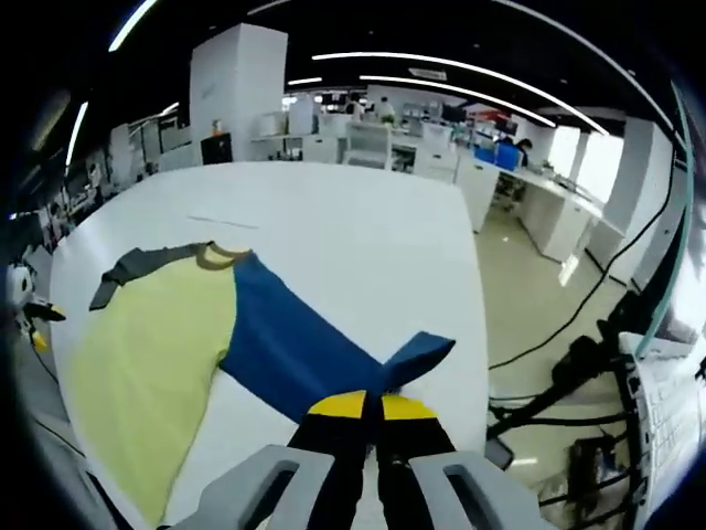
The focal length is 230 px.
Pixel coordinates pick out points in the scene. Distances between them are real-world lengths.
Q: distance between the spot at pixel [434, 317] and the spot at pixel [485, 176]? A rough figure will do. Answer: 210 cm
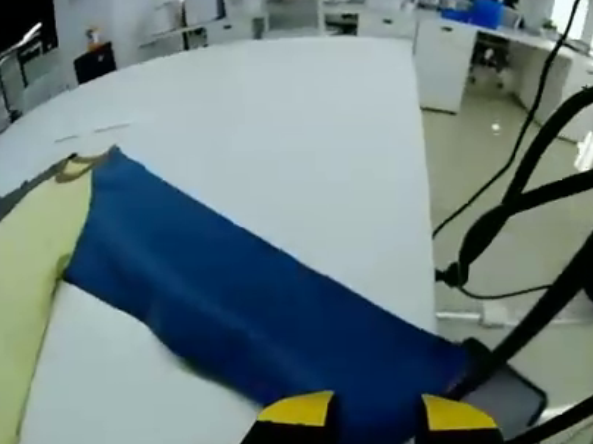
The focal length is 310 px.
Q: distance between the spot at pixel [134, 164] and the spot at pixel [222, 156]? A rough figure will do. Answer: 12 cm
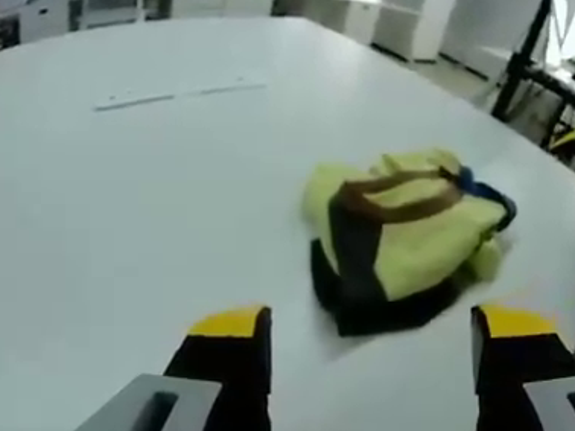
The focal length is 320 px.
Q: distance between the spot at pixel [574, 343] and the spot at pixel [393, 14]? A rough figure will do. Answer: 436 cm
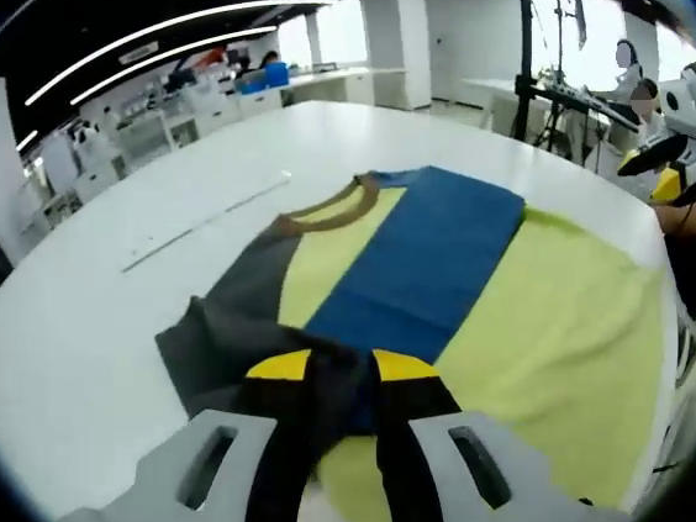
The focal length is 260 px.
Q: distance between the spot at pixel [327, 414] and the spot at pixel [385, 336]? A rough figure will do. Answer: 7 cm
